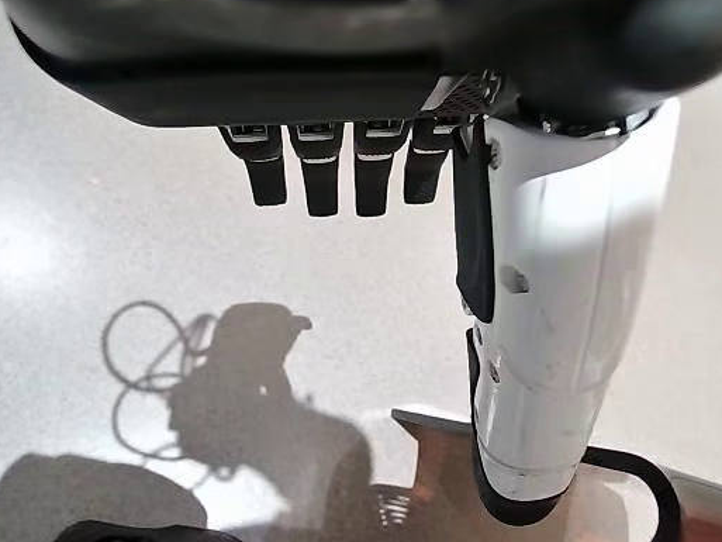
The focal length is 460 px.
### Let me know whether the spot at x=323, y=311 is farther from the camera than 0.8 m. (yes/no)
No.

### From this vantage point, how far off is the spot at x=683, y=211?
Approximately 0.781 m.

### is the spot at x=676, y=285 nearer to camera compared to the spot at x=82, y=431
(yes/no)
No.

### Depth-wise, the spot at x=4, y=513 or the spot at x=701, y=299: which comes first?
The spot at x=4, y=513.

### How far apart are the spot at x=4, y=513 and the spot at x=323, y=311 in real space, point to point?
Approximately 0.337 m.

